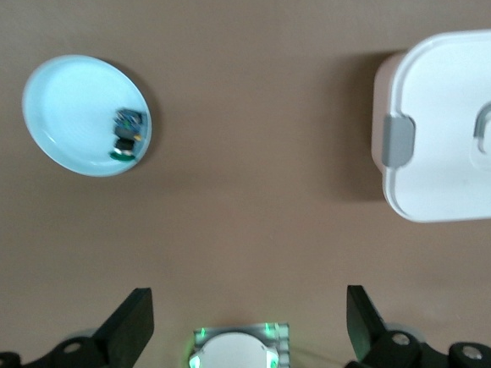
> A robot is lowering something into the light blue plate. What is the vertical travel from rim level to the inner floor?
1.7 centimetres
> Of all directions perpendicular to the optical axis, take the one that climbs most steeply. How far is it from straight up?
67 deg
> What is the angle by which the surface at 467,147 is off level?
2 deg
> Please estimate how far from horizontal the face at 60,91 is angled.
1 deg
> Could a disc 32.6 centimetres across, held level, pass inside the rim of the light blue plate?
no
